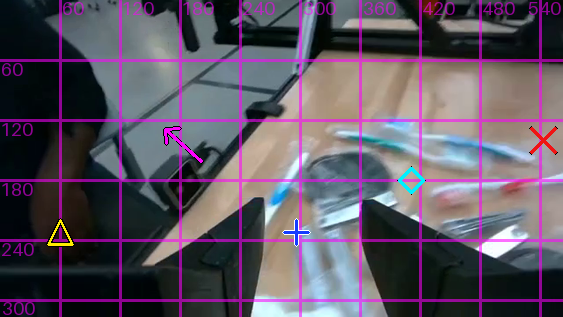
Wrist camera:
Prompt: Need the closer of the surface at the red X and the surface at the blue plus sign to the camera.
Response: surface at the blue plus sign

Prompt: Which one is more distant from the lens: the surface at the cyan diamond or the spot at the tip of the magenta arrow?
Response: spot at the tip of the magenta arrow

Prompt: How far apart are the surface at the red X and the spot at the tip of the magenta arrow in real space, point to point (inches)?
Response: 76.9

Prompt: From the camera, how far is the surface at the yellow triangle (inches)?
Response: 12.5

